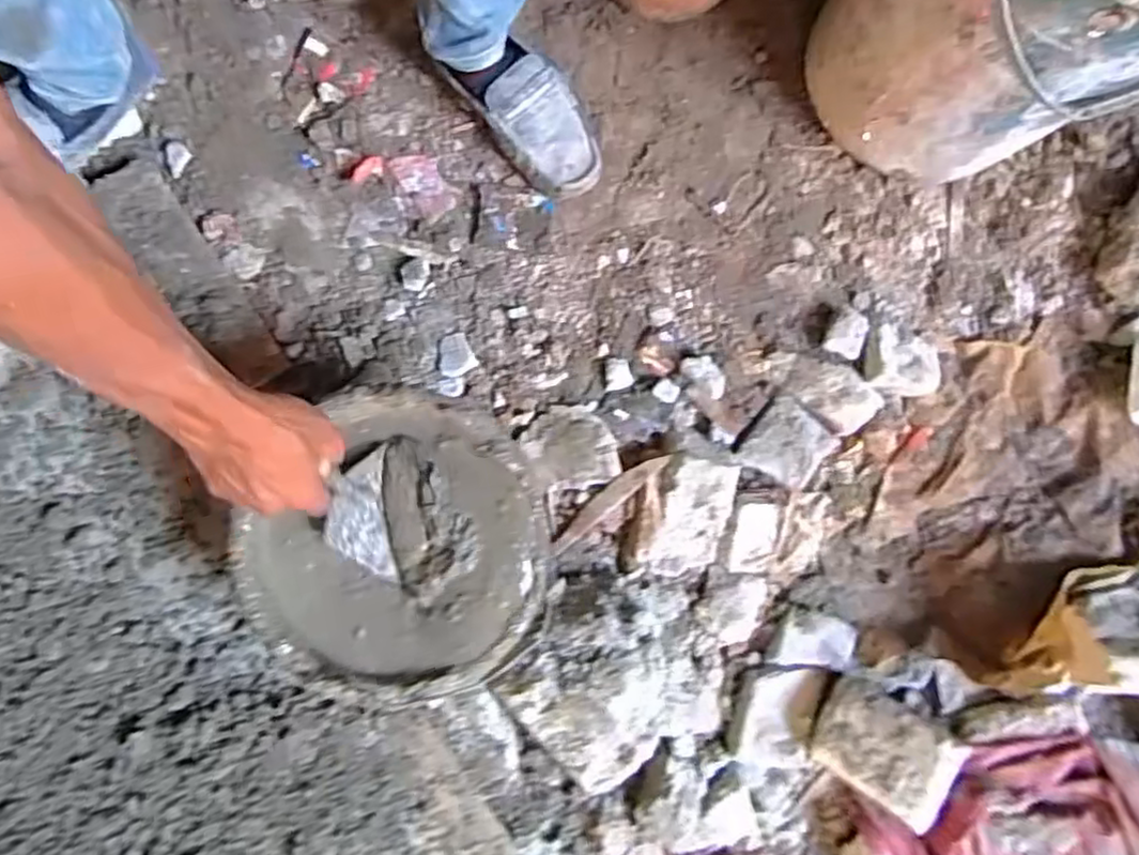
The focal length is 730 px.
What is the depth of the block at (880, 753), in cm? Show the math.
Opposite edges: (822, 703), (949, 794)
Actual span ≈ 15.0 cm
Span in pixels = √((949 − 822)² + (794 − 703)²) = 156 px
Depth = focal length × actual span ÷ span in pixels = 730 × 15.0 ÷ 156 = 70.2 cm
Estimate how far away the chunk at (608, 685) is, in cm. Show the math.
Opposite edges: (501, 703), (691, 595)
Actual span ≈ 21.2 cm
Span in pixels = √((691 − 501)² + (703 − 595)²) = 219 px
Depth = focal length × actual span ÷ span in pixels = 730 × 21.2 ÷ 219 = 70.7 cm
